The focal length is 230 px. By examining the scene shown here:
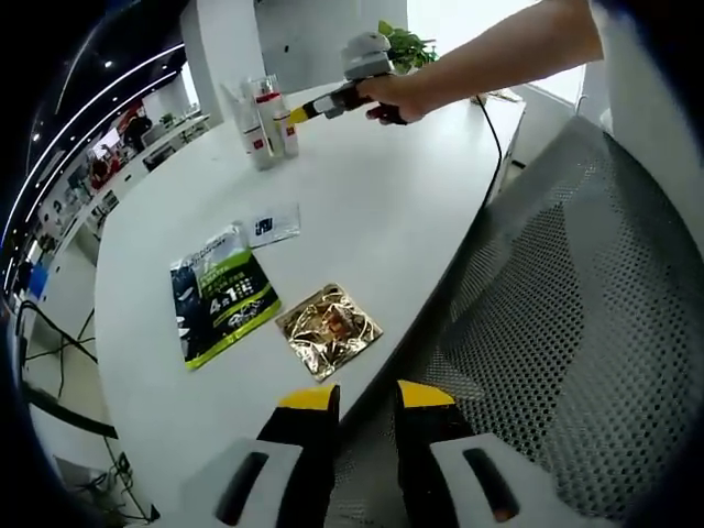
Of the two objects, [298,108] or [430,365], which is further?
[298,108]

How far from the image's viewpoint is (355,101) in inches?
10.25

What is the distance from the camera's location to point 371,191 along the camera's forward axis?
0.28 metres

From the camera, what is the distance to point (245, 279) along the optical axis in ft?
0.68

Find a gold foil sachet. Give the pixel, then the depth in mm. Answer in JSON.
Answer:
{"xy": [328, 330], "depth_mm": 175}

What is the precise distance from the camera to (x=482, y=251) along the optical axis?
0.21 meters

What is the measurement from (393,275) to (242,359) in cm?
14.7

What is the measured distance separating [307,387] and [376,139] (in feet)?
1.38

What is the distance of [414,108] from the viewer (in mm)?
246

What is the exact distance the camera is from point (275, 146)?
0.34m

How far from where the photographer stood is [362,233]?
0.764 feet

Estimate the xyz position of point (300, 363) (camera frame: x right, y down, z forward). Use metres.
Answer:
(-0.046, 0.063, 0.160)

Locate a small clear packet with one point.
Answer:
[270,226]

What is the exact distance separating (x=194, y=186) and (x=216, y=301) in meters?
0.35

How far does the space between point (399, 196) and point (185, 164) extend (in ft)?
2.25

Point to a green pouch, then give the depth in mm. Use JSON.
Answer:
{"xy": [221, 294], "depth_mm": 199}

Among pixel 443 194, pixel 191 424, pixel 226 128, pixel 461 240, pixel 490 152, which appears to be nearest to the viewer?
pixel 191 424

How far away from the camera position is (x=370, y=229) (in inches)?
9.30

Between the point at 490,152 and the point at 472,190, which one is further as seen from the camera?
the point at 490,152

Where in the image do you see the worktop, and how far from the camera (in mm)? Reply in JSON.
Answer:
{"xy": [363, 209], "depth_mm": 256}

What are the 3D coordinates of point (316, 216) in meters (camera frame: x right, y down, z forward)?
(-0.053, -0.071, 0.256)

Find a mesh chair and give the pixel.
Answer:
(561, 319)
